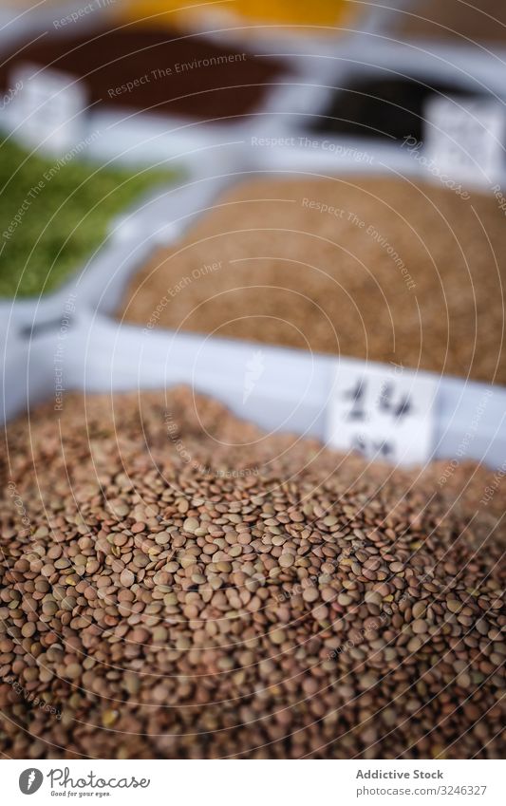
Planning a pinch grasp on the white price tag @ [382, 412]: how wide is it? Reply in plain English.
The width of the white price tag @ [382, 412] is 62 millimetres.
